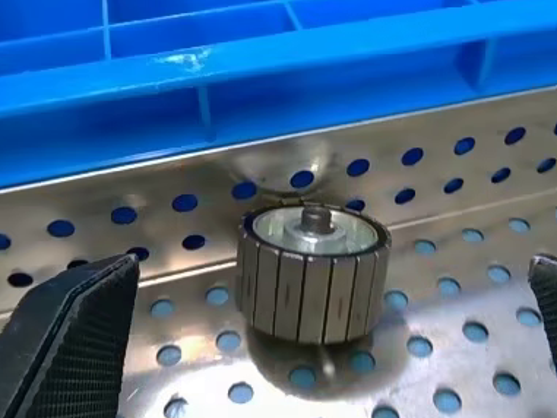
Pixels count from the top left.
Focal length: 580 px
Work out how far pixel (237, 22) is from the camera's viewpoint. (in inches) 7
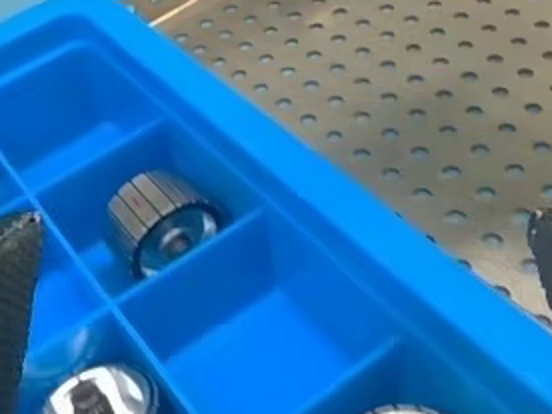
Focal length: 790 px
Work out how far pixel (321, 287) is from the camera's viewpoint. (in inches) 9
